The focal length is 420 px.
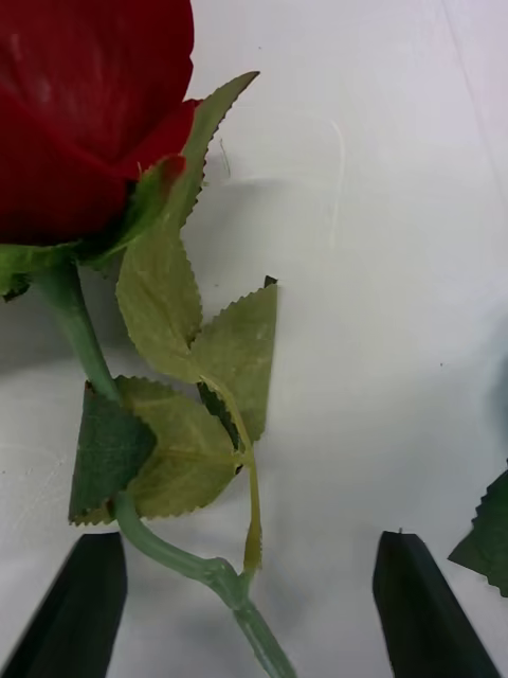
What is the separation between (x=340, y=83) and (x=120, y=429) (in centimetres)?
12.6

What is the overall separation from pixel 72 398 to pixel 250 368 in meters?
0.05

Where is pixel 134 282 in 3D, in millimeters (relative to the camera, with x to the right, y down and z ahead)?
(-25, -12, 89)

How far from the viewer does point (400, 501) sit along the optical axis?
0.436 ft

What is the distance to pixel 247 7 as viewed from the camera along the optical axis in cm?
12.8

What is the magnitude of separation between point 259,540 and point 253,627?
26 millimetres

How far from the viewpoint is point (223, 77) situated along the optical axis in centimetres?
12.5

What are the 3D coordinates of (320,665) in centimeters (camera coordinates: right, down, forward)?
(2.1, 9.9, 12.4)

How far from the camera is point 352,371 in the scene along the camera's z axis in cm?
13.1

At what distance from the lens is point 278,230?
127 millimetres

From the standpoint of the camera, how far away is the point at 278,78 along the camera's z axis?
0.13 metres

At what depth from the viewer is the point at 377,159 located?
136mm

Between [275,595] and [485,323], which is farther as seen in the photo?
[485,323]

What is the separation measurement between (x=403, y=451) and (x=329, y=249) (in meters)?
0.07

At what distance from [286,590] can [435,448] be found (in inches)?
2.56

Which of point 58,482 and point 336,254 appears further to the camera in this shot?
point 336,254

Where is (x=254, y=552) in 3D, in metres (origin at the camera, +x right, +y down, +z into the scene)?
(0.001, 0.059, 0.114)

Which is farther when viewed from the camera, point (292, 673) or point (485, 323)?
point (485, 323)

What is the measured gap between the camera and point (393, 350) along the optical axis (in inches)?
5.29

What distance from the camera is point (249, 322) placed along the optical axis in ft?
0.39

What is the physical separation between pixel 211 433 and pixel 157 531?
0.127 feet
